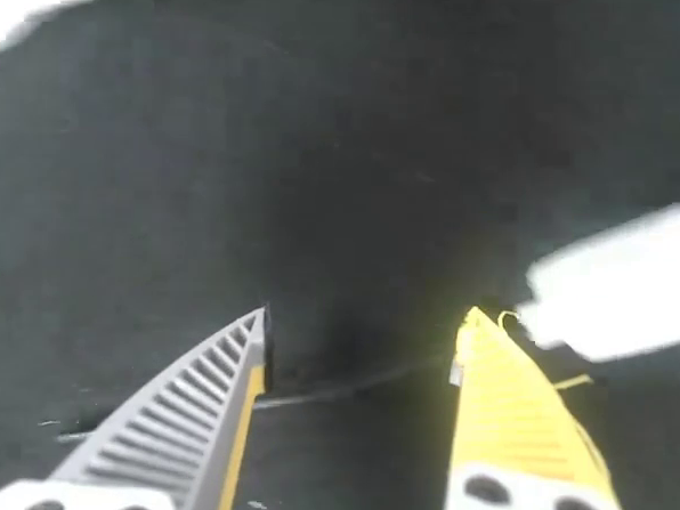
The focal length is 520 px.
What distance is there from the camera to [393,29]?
15.1cm

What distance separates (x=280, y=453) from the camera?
0.515ft

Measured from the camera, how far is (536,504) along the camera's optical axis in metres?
0.07

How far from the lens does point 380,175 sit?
6.05 inches

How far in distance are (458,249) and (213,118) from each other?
8.1 centimetres

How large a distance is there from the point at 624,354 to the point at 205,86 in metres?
0.15

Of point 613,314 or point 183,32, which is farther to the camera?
point 613,314

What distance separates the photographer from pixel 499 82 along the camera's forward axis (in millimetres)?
155

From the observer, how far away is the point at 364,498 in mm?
161

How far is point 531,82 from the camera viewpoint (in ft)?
0.51

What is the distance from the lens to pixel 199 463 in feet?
0.27

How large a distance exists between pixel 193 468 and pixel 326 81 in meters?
0.11

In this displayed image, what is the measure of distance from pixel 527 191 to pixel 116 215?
0.396 ft

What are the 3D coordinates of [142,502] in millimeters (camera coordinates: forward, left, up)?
(70, 27, -33)

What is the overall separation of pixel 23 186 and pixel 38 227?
0.039 ft

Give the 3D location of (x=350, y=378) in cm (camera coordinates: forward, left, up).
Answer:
(15.8, -0.3, -3.7)

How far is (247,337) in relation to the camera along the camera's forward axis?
11.5 cm

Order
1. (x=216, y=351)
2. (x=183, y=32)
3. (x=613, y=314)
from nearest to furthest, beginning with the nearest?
(x=216, y=351) → (x=183, y=32) → (x=613, y=314)

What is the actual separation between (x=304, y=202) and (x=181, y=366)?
65 millimetres

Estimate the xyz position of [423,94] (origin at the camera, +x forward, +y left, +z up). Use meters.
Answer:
(0.153, -0.024, 0.047)

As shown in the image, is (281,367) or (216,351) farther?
(281,367)

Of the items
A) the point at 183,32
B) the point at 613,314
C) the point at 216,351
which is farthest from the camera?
the point at 613,314

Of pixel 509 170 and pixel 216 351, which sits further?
pixel 509 170
